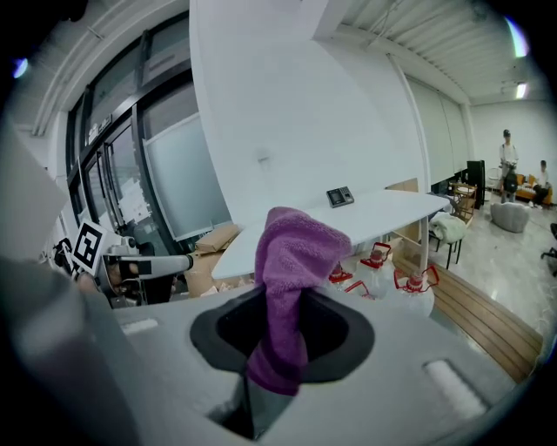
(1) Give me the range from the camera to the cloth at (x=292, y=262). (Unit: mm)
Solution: 95 millimeters
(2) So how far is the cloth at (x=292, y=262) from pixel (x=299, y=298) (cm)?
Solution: 2.8 centimeters
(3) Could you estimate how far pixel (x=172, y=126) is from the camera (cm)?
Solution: 105.2 centimeters
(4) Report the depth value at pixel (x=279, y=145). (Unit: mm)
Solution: 941 millimeters
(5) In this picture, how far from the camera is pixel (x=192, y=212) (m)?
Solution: 1.338 meters
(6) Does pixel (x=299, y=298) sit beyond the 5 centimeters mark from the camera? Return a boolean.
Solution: True
